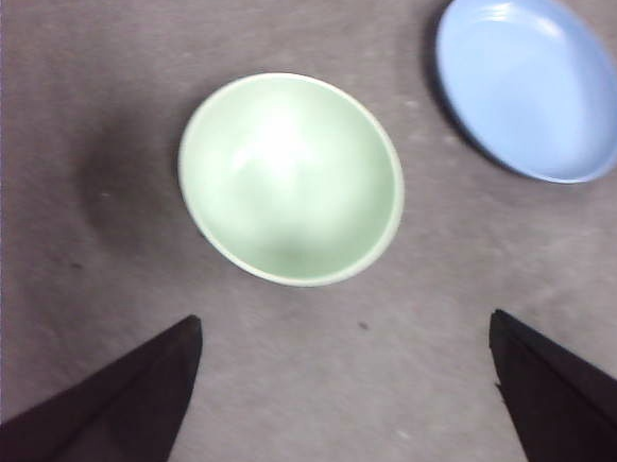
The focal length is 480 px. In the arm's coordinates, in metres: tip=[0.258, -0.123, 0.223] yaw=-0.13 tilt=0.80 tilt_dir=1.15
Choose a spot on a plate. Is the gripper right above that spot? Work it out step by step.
Plate: pixel (531, 82)
Going straight down, the gripper lands at: (256, 380)
Gap right in the image: about 0.238 m
Gap up in the image: about 0.271 m
Image right, in the arm's axes = (cos(yaw), sin(yaw)) = (cos(-0.13), sin(-0.13)) = (0.992, -0.130)
Image up, in the arm's axes = (-sin(yaw), cos(yaw)) = (0.130, 0.992)
Move = gap right * image right + gap up * image up = 0.238 * (0.992, -0.130) + 0.271 * (0.130, 0.992) = (0.271, 0.238) m
New position = tip + move = (0.258, -0.123) + (0.271, 0.238) = (0.529, 0.115) m
Length of the move = sqrt(0.271^2 + 0.238^2) = 0.361 m
Lined up (within 0.02 m)? 0.361 >= 0.02, so no
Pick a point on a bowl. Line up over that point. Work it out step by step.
Bowl: pixel (289, 177)
Going straight down, the gripper lands at: (256, 380)
Gap right in the image: about 0.012 m
Gap up in the image: about 0.139 m
Image right, in the arm's axes = (cos(yaw), sin(yaw)) = (cos(-0.13), sin(-0.13)) = (0.992, -0.130)
Image up, in the arm's axes = (-sin(yaw), cos(yaw)) = (0.130, 0.992)
Move = gap right * image right + gap up * image up = 0.012 * (0.992, -0.130) + 0.139 * (0.130, 0.992) = (0.030, 0.136) m
New position = tip + move = (0.258, -0.123) + (0.030, 0.136) = (0.288, 0.013) m
Length of the move = sqrt(0.030^2 + 0.136^2) = 0.139 m
Lined up already (within 0.02 m)? 0.139 >= 0.02, so no
